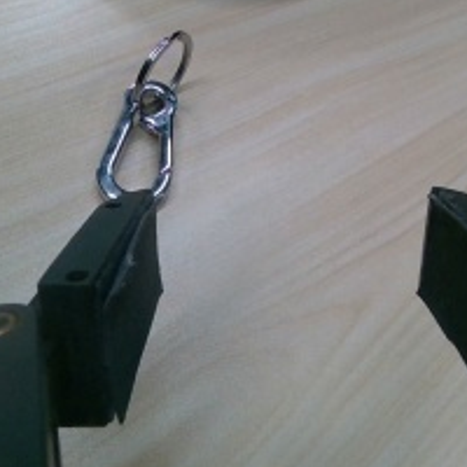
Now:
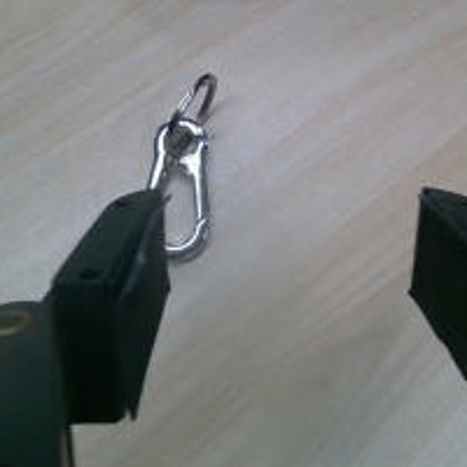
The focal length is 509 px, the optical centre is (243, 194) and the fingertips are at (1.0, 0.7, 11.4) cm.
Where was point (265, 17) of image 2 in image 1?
[238, 22]
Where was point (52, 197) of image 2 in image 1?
[8, 139]
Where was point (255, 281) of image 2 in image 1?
[217, 242]
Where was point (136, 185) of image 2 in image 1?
[99, 141]
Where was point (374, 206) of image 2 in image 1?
[341, 187]
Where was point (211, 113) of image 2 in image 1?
[182, 87]
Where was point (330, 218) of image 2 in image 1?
[297, 192]
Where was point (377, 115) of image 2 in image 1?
[342, 111]
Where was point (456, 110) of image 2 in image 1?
[415, 117]
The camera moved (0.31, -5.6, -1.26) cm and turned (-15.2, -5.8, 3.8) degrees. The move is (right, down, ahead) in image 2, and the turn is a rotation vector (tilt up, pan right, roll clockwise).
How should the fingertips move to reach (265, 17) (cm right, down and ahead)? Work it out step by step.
In image 1: (238, 22)
Lens distortion: small
Without the rotation = (238, 22) rotated by (15.2, 5.8, -3.8) degrees = (275, -150)
Parallax in y = -150 - 17 = -167 px
Pixels from centre = -150 - 194 = -344 px
Depth = (focal length × move down - pixels from centre × move ahead) / parallax = (509 × (-5.6) - (-344) × (-1.26)) / (-167) = (-2850.4 - 433.44) / (-167) = -3283.84 / (-167) = 19.7 cm
Right of the camera = (x - centre x) × depth / focal length = (265 - 243) × 19.7 / 509 = 0.9 cm
Down from the camera = (y - centre y) × depth / focal length = (17 - 194) × 19.7 / 509 = -6.9 cm
Offset = (right, down, depth) - fingertips = (0.9, -6.9, 19.7) - (1.0, 0.7, 11.4) = (-0.1, -7.6, 8.3) cm
If I closed now, would that point be between the fingertips? no
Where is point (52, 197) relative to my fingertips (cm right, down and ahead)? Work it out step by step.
In image 1: (8, 139)
Lens distortion: small
Without the rotation = (8, 139) rotated by (15.2, 5.8, -3.8) degrees = (48, 15)
Parallax in y = 15 - 197 = -182 px
Pixels from centre = 15 - 194 = -179 px
Depth = (focal length × move down - pixels from centre × move ahead) / parallax = (509 × (-5.6) - (-179) × (-1.26)) / (-182) = (-2850.4 - 225.54) / (-182) = -3075.94 / (-182) = 16.9 cm
Right of the camera = (x - centre x) × depth / focal length = (52 - 243) × 16.9 / 509 = -6.3 cm
Down from the camera = (y - centre y) × depth / focal length = (197 - 194) × 16.9 / 509 = 0.1 cm
Offset = (right, down, depth) - fingertips = (-6.3, 0.1, 16.9) - (1.0, 0.7, 11.4) = (-7.3, -0.6, 5.5) cm
If I closed now, would that point be between the fingertips? no
